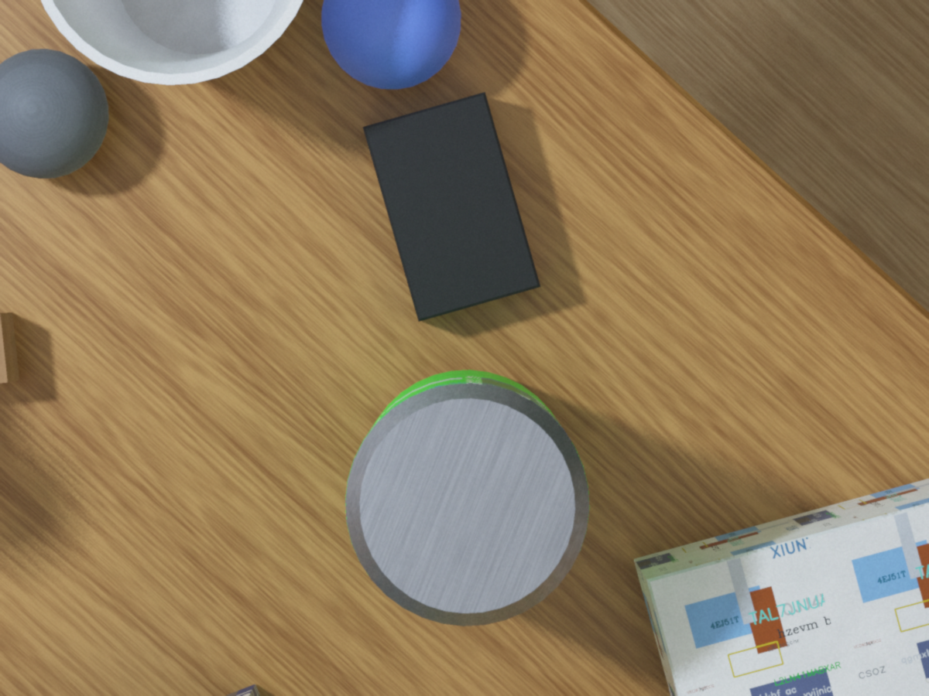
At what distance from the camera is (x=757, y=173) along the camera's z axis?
0.821 m

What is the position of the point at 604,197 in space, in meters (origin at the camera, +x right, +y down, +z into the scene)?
(0.044, -0.047, 0.821)

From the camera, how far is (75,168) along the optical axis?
31.43 inches

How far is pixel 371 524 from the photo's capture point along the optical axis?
0.701 meters

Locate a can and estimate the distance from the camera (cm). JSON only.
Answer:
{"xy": [467, 499], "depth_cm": 70.1}

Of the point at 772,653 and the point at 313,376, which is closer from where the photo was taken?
the point at 772,653

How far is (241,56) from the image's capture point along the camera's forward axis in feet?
2.435

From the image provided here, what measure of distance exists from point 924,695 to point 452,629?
15.2 cm

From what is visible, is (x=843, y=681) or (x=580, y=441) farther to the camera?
(x=580, y=441)

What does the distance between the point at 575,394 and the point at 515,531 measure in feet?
0.420

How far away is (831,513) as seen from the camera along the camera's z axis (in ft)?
2.632

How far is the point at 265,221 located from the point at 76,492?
0.343 ft

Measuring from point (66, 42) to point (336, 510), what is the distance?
6.69 inches

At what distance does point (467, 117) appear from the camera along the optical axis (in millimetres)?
800

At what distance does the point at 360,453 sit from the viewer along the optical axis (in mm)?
704

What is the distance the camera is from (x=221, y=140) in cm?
82.1

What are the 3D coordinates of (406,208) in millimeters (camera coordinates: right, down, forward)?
(-18, -43, 801)

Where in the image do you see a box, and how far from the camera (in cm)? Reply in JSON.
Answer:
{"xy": [451, 206], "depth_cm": 80.1}
